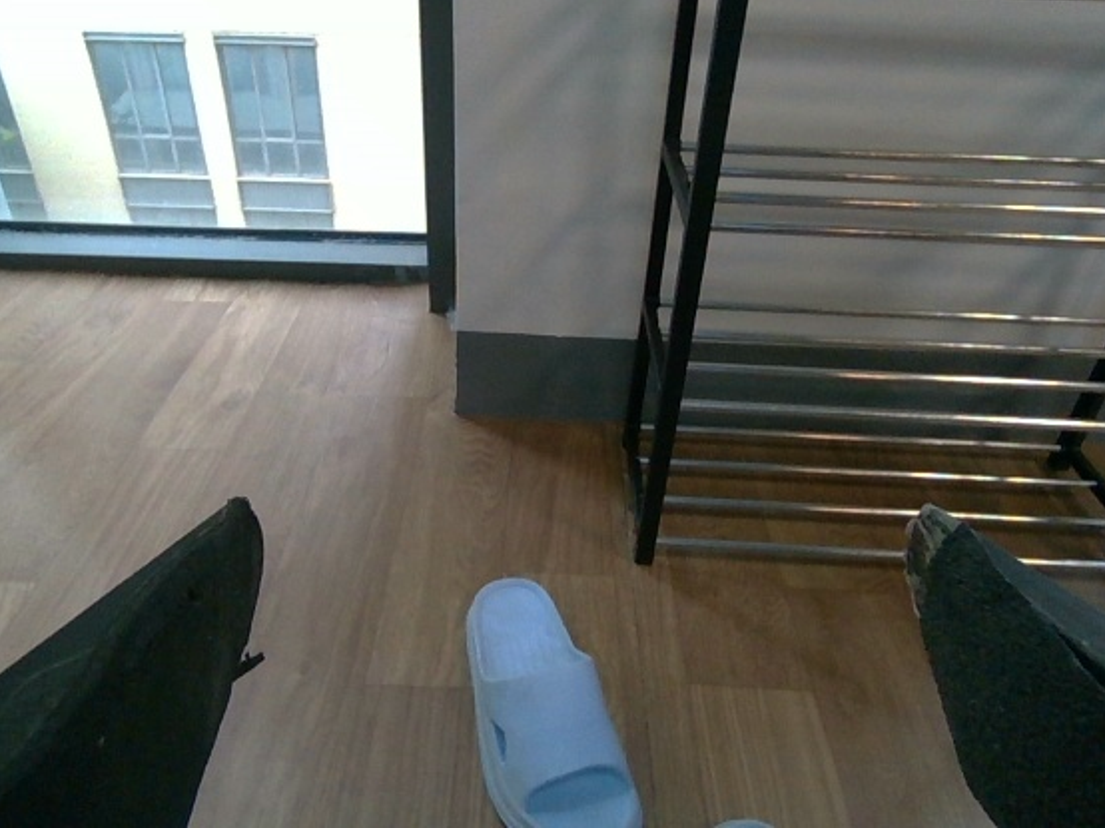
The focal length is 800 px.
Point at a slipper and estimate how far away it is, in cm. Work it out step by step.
Position in the image: (553, 757)
Edge pixels: (480, 731), (601, 693)
Size in the image = √((601 - 480)² + (731 - 693)²) = 127 px
True size ≈ 9.3 cm
Depth = focal length · true size / size in the image = 800 · 9.3 / 127 = 58.6 cm
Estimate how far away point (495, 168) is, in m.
0.765
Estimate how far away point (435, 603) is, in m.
0.712
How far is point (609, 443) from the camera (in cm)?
89.1
